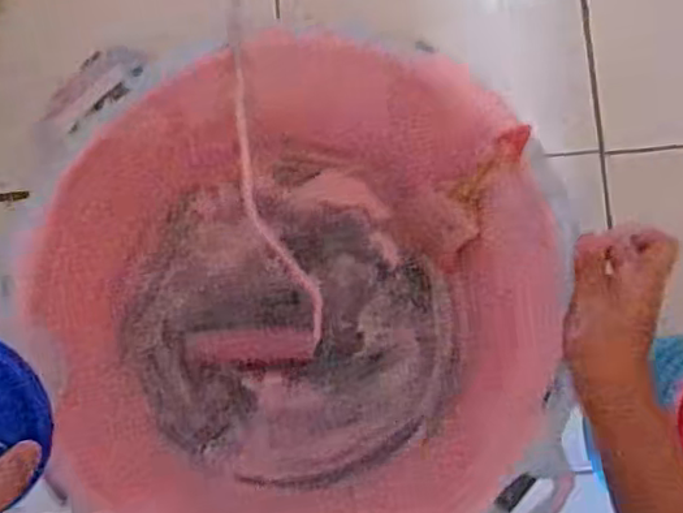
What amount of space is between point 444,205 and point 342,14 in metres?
0.250

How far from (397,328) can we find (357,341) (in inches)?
1.58

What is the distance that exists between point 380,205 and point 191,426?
273mm

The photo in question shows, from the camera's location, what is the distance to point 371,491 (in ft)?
2.324

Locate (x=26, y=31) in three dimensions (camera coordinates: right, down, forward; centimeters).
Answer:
(-31.6, -22.3, 75.9)

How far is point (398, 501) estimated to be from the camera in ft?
2.315

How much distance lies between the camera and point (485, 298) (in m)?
0.698

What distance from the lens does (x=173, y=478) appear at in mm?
678

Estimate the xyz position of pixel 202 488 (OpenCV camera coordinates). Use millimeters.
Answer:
(-130, 217, 685)

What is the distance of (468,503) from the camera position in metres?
0.691

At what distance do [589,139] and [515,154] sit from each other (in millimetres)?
237

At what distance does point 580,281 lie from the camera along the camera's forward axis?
54.9cm

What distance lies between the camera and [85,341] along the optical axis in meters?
0.624

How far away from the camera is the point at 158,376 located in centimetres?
68.3

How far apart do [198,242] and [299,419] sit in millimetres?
193

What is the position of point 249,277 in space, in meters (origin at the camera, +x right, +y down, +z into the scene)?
(-0.089, 0.022, 0.716)

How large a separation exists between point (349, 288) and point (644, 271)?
274mm

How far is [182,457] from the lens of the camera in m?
0.683
